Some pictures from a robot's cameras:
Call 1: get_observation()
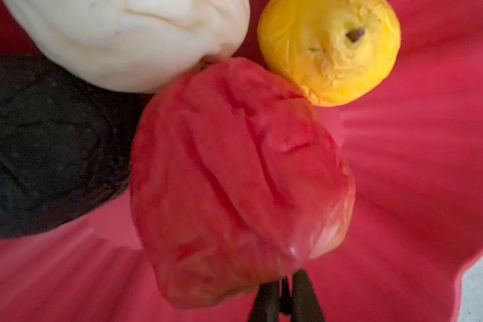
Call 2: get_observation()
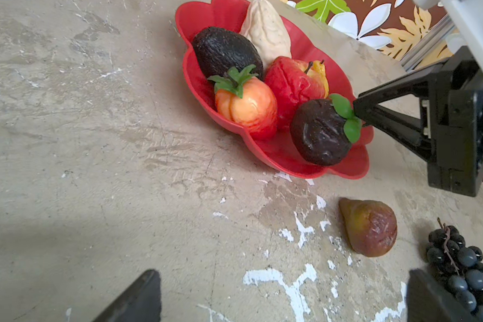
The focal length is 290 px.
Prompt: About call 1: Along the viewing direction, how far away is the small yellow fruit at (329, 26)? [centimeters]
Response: The z-distance from the camera to the small yellow fruit at (329, 26) is 9.4 cm.

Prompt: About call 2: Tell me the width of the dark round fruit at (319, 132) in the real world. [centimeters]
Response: Side to side, the width of the dark round fruit at (319, 132) is about 4.8 cm.

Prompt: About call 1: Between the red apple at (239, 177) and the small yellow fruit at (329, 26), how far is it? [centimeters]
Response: From the small yellow fruit at (329, 26) to the red apple at (239, 177) it is 5.3 cm.

